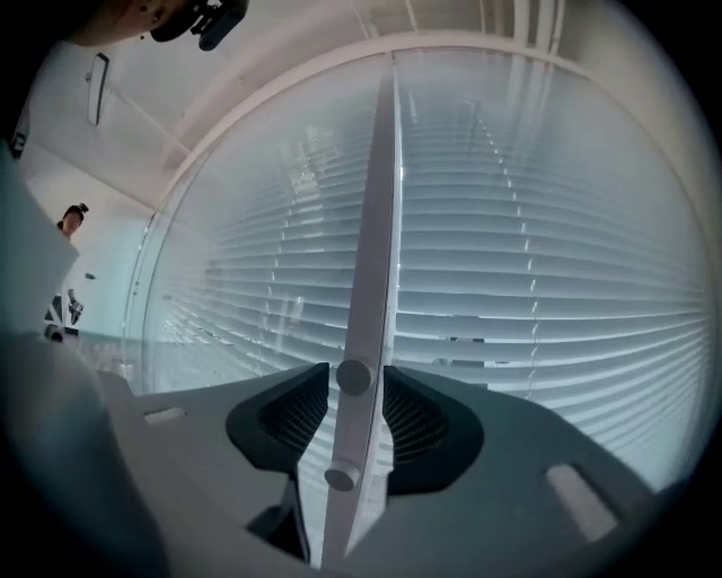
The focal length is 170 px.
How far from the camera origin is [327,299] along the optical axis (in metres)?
0.208

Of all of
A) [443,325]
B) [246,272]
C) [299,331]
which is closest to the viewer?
[443,325]

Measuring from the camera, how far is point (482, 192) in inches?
6.56

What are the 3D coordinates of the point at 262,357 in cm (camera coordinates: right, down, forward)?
(-14.9, 10.9, 22.7)

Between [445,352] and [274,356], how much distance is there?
8.58 inches

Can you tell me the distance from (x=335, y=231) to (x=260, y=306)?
0.170 meters

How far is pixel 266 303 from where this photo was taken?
250mm

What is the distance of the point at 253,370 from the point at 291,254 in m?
0.195

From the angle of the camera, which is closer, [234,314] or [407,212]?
[407,212]

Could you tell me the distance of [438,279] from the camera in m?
0.162

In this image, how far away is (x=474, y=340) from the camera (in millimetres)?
134

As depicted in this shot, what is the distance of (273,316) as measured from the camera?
0.237m

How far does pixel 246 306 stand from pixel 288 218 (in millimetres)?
172

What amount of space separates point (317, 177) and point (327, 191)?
0.163ft

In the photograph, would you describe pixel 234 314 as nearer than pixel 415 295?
No

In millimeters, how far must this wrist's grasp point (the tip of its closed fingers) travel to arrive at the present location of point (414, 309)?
86

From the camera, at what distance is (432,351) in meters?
0.145

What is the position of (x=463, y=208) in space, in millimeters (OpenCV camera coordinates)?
(120, -91, 172)

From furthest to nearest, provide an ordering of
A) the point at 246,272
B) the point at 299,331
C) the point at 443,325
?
the point at 246,272 → the point at 299,331 → the point at 443,325

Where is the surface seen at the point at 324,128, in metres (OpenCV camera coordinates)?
(-0.087, -0.382, 0.321)

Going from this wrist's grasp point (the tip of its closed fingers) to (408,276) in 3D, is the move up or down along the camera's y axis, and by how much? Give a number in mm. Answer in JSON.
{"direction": "up", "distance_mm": 63}

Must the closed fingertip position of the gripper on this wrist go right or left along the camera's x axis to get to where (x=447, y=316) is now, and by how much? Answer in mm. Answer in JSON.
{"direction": "right", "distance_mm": 89}

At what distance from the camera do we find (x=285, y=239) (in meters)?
0.267

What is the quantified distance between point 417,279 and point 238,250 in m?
0.352

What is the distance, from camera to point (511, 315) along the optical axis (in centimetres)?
12.7

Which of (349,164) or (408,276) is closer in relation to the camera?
(408,276)

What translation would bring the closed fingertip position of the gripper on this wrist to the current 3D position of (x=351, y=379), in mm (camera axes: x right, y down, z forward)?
(1, 6, -8)
